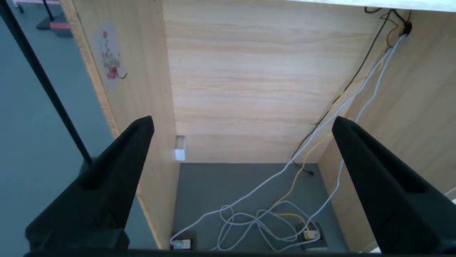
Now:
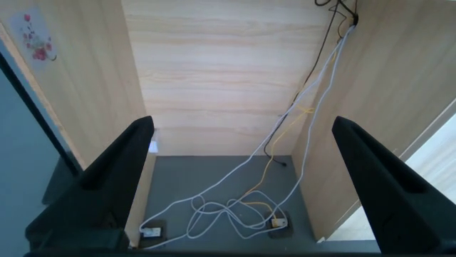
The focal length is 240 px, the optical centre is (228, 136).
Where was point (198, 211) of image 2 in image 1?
[228, 222]
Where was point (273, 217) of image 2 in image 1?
[306, 229]
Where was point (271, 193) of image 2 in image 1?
[300, 203]
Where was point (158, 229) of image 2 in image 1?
[188, 241]
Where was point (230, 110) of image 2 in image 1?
[262, 118]
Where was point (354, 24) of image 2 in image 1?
[406, 33]
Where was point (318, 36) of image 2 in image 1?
[363, 45]
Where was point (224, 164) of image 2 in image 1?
[252, 173]
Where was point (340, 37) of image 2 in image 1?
[389, 46]
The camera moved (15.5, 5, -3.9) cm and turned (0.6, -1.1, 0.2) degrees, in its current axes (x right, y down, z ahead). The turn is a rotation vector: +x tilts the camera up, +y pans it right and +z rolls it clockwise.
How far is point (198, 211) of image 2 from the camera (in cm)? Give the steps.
Same point in image 1: (228, 222)
Lens distortion: small
With the camera's turn undone = (228, 222) rotated by (-0.6, 1.1, -0.2) degrees = (233, 225)
Disparity in x = 233 - 198 = 35 px
Pixels from centre = 233 - 228 = 5 px
Depth = (focal length * move right - pixels from centre * move ahead) / disparity = (240 * 15.5 - 5 * (-3.9)) / 35 = (3720 - (-19.5)) / 35 = 3739.5 / 35 = 106.8 cm
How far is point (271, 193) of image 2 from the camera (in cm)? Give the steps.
Same point in image 1: (300, 203)
Lens distortion: small
With the camera's turn undone = (300, 203) rotated by (-0.6, 1.1, -0.2) degrees = (306, 206)
Disparity in x = 306 - 271 = 35 px
Pixels from centre = 306 - 228 = 78 px
Depth = (focal length * move right - pixels from centre * move ahead) / disparity = (240 * 15.5 - 78 * (-3.9)) / 35 = (3720 - (-304.2)) / 35 = 4024.2 / 35 = 115.0 cm
